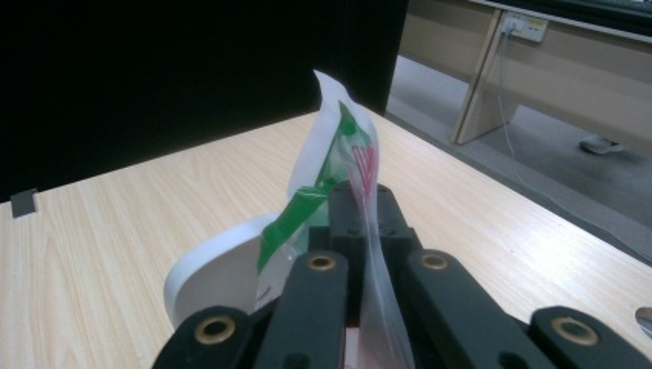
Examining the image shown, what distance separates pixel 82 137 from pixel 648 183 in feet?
7.778

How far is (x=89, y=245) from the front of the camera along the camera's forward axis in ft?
1.159

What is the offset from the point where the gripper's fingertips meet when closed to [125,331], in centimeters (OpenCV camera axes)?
(-18.1, 12.0, 17.3)

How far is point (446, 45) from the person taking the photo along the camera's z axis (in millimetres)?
1710

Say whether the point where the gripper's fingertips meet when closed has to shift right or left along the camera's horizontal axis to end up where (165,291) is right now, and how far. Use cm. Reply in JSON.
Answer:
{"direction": "left", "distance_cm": 7.4}

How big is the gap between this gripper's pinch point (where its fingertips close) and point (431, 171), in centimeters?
42.5

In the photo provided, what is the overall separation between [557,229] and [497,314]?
0.457 meters

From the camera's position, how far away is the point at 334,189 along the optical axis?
4.60 inches

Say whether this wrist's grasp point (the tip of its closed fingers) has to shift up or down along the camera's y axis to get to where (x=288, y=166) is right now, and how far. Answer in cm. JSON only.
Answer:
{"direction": "up", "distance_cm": 3.2}

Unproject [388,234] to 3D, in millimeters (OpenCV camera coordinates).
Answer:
(16, 12, 84)

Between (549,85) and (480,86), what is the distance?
300 mm

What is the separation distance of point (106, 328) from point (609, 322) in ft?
1.544

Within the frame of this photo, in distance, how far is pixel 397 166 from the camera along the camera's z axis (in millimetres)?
511

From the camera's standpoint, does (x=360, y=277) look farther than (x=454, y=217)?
No

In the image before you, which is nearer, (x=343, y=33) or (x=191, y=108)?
(x=191, y=108)

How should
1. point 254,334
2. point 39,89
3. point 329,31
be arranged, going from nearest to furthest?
1. point 254,334
2. point 39,89
3. point 329,31

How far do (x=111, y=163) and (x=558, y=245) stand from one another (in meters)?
0.780

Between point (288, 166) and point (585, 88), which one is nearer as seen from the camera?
point (288, 166)

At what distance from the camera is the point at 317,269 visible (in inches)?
2.73

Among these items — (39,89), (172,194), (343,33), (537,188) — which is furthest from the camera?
(537,188)

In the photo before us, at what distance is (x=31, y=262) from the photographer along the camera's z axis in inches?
13.09

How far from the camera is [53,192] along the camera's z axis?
0.409 metres

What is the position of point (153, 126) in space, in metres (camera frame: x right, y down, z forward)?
(-0.361, -0.121, 0.696)

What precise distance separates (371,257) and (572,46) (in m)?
1.675

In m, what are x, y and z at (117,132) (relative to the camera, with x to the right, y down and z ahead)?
(-0.412, -0.102, 0.658)

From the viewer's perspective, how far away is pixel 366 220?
3.46 inches

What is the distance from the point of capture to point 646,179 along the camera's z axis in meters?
1.735
